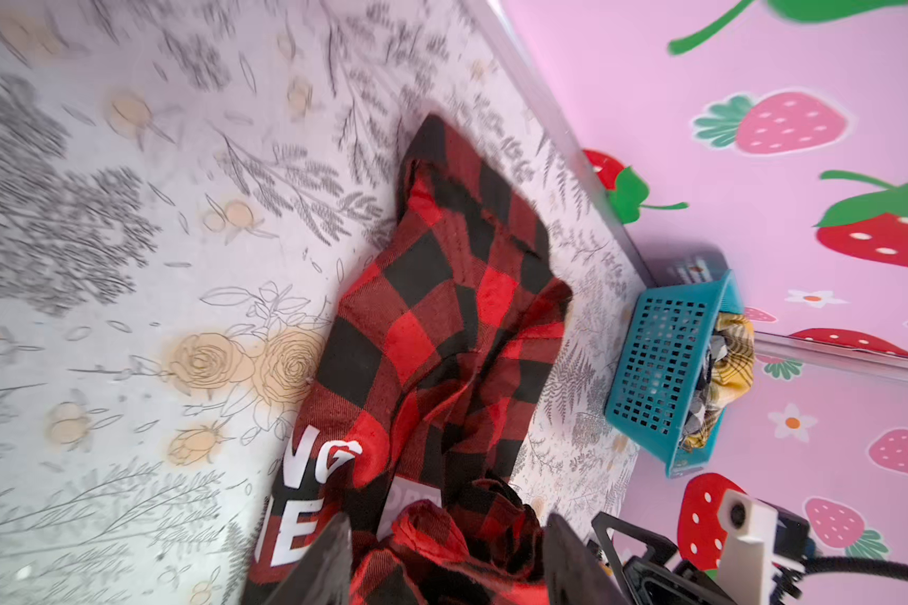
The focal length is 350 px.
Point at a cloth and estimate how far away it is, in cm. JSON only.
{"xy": [729, 362], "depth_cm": 56.3}
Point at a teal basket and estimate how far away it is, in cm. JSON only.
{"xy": [673, 322], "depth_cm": 46.9}
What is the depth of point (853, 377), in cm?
57.1
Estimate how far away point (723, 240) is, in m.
0.428
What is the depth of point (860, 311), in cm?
47.1
